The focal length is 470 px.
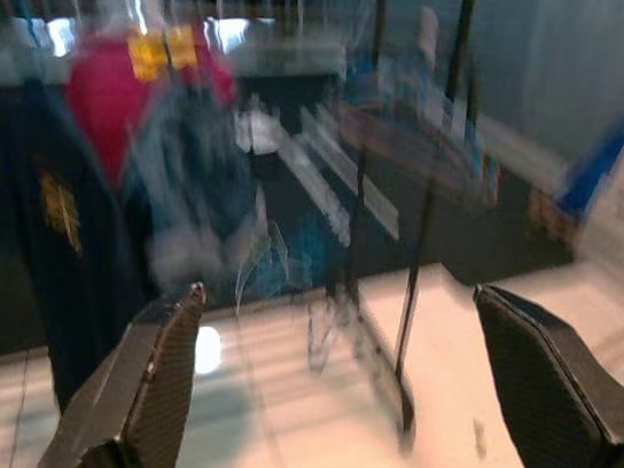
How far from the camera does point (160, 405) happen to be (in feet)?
0.254

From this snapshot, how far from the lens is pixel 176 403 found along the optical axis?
0.279 feet

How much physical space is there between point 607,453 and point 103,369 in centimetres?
7.9

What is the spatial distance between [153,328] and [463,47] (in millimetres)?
707

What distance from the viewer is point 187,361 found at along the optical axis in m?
0.093

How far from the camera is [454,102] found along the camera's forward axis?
713 millimetres

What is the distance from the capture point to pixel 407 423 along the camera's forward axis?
1018mm

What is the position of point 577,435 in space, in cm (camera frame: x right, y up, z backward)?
(4.1, -3.1, -7.3)

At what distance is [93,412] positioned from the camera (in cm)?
7.0

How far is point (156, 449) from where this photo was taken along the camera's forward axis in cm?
7.5

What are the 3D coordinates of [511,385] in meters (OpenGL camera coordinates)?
(0.040, -0.030, -0.094)

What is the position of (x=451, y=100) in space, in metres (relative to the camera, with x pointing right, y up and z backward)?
(0.209, 0.203, -0.710)

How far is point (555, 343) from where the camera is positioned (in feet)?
0.275

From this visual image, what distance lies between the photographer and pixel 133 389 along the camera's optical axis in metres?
0.072

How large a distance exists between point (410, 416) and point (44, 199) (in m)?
0.854

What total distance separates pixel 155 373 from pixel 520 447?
0.226 feet
